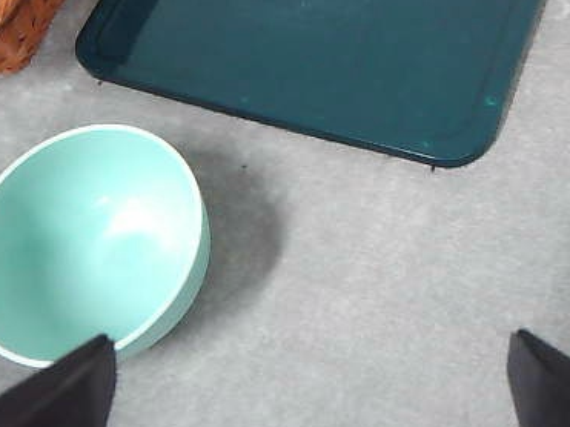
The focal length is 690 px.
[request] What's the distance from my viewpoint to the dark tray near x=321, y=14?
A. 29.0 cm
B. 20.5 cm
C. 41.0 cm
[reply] C
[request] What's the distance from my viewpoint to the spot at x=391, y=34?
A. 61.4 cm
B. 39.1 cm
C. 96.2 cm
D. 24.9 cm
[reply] B
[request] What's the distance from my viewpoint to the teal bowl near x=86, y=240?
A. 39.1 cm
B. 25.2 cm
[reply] A
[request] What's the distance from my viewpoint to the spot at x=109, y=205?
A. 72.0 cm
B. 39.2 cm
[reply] B
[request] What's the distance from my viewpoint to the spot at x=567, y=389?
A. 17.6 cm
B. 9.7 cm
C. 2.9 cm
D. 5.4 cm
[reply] B
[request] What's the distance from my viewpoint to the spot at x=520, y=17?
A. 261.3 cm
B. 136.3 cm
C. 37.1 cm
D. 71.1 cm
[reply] C
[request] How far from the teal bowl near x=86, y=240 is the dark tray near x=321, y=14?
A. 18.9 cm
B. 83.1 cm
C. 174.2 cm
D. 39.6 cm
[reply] A
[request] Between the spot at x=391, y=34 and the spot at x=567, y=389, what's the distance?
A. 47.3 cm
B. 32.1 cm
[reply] B
